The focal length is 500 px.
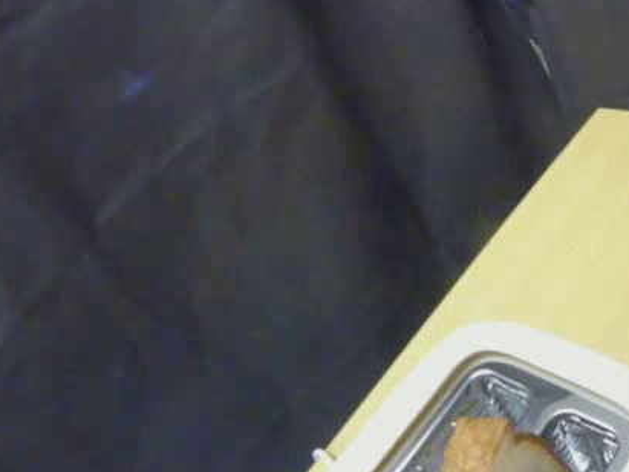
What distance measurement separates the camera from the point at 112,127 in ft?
1.51

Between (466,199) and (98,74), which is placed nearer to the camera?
(98,74)

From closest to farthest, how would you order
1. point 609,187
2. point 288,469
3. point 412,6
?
1. point 609,187
2. point 412,6
3. point 288,469

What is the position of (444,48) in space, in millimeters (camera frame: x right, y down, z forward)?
(136, -266, 559)

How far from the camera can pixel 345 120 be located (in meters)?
0.56

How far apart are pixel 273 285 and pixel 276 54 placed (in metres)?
0.29

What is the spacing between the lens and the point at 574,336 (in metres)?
0.34

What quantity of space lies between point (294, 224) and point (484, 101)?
0.986 ft

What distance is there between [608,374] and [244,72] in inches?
18.58

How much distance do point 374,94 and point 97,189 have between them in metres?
0.32

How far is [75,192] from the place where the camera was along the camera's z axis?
18.00 inches

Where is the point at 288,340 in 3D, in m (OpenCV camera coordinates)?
(-0.033, 0.139, 0.584)

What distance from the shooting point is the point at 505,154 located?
0.65m

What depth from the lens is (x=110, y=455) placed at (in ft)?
1.65

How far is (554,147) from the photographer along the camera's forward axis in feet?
2.15

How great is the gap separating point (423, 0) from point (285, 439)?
63.8 centimetres

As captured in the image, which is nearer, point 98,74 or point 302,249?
point 98,74

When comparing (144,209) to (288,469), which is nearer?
(144,209)

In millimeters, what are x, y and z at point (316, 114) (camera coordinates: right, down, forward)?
(-5, -155, 546)

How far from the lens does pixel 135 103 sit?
1.522 ft

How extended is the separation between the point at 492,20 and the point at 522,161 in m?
0.24

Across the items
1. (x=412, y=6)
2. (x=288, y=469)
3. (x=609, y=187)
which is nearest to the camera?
(x=609, y=187)

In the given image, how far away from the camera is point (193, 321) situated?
0.53 m
